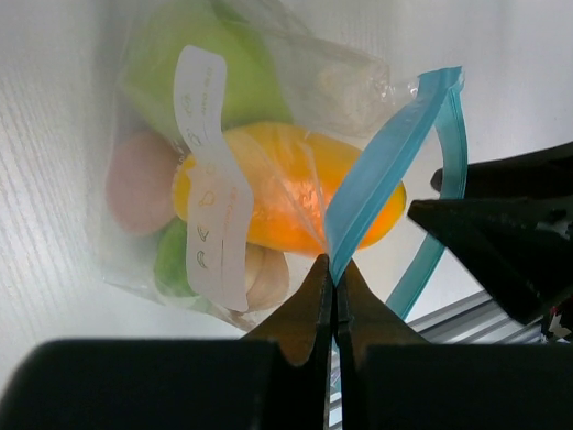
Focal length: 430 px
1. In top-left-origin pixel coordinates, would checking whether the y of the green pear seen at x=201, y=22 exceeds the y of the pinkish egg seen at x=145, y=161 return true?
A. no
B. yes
A
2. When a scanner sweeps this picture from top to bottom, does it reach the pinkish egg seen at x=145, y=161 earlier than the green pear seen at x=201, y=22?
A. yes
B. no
B
